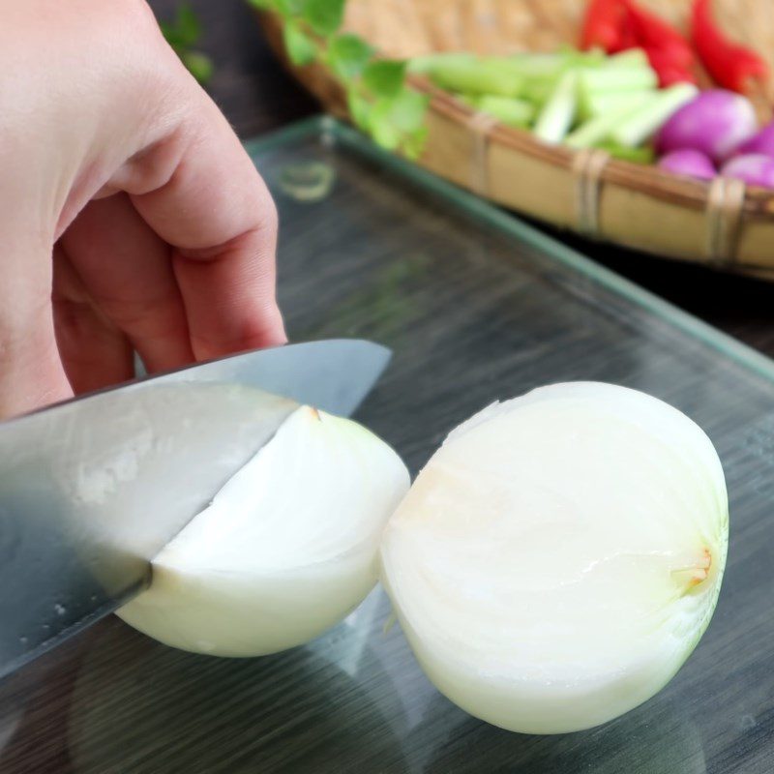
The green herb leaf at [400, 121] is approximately 0.9 inches in width.
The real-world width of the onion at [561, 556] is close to 3.1 inches.
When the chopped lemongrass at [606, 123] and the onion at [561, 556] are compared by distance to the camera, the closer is the onion.
